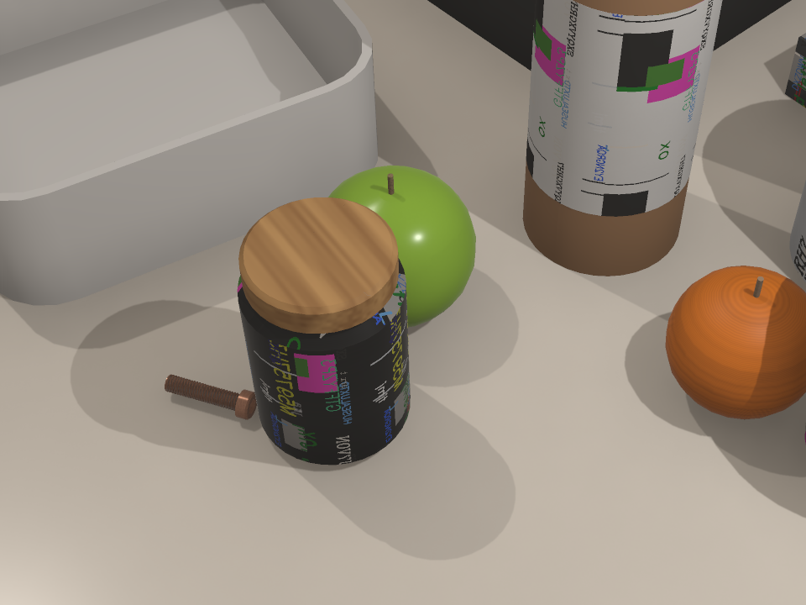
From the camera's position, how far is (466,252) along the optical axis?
586 mm

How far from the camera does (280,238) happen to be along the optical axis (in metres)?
0.515

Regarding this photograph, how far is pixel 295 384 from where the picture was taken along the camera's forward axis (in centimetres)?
52.3

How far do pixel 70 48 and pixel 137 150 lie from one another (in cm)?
9.7

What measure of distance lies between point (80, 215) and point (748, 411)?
29.9 cm

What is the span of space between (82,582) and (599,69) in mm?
290

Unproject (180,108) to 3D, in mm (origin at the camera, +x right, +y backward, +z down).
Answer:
(-118, -715, -102)

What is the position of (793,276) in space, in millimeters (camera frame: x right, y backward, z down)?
(182, -631, -12)

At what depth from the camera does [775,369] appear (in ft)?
1.765

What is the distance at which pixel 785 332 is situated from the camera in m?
0.539

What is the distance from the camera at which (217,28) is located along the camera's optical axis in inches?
29.83

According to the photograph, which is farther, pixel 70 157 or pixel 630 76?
pixel 70 157

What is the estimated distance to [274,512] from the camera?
1.821 ft

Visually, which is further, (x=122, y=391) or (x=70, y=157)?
(x=70, y=157)

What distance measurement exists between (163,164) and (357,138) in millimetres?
101

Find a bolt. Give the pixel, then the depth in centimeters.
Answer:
(213, 396), 58.3 centimeters

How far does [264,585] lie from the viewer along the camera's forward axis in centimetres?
53.3

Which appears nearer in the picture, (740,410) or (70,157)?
(740,410)
